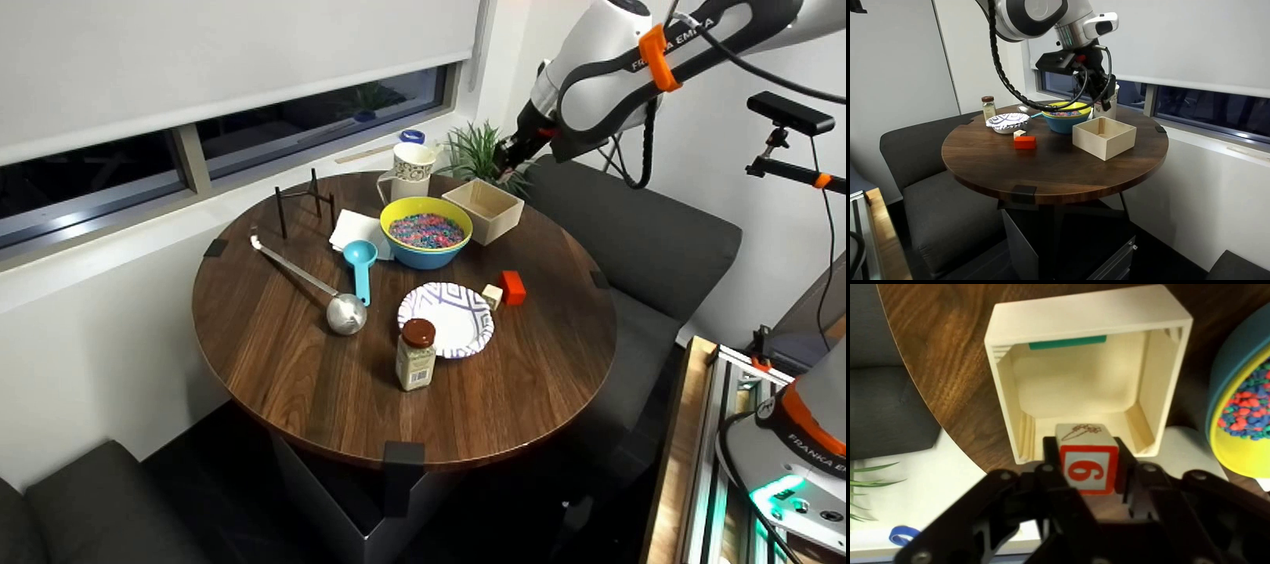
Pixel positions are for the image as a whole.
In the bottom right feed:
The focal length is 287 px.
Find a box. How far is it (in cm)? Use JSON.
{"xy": [1077, 380], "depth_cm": 28.7}
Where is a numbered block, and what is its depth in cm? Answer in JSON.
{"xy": [1087, 468], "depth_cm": 14.8}
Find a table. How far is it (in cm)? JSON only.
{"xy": [951, 367], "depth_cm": 28.1}
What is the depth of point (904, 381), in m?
1.022
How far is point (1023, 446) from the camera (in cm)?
29.2
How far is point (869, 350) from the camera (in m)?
1.018
